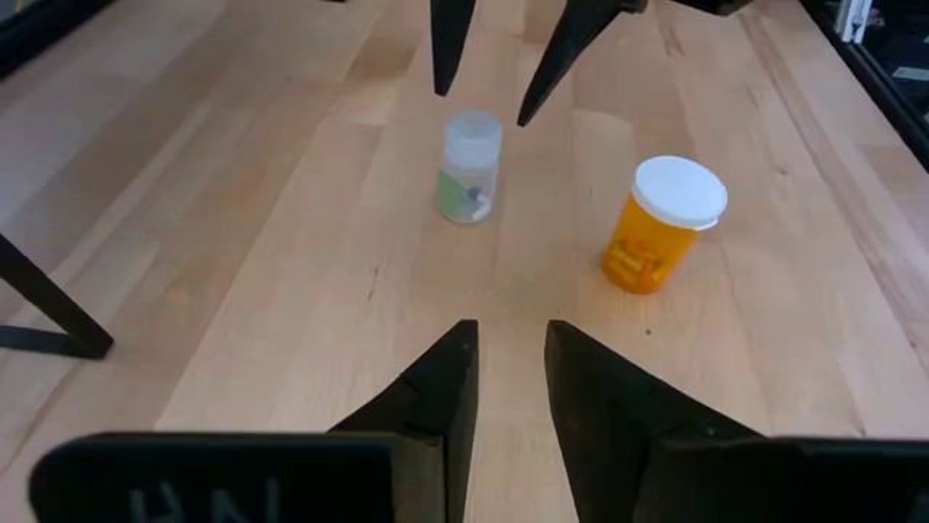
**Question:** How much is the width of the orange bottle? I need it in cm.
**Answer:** 3.7

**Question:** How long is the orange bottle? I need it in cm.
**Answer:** 7.4

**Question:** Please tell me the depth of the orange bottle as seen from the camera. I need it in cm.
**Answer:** 21.9

